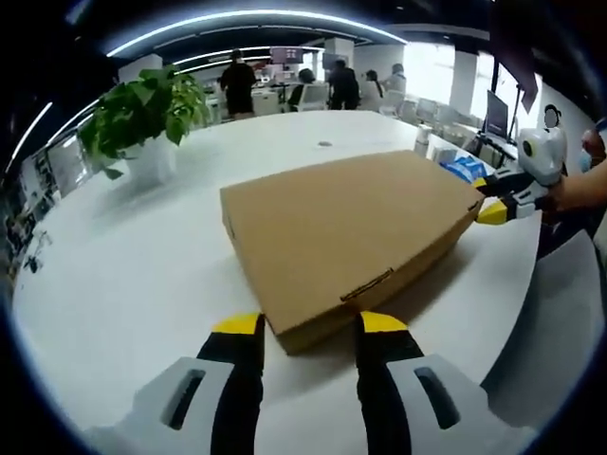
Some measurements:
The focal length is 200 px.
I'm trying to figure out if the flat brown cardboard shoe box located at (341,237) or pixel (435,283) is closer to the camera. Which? the flat brown cardboard shoe box located at (341,237)
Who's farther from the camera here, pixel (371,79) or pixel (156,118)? pixel (371,79)
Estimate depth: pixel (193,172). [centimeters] 42.5 cm
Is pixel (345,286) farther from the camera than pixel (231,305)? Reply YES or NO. NO
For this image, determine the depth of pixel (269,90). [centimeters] 281.9 cm
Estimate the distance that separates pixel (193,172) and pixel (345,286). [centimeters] 47.6 cm
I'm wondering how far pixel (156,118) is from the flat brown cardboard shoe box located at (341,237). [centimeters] 44.9 cm
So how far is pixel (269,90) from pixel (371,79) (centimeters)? 171.4 cm
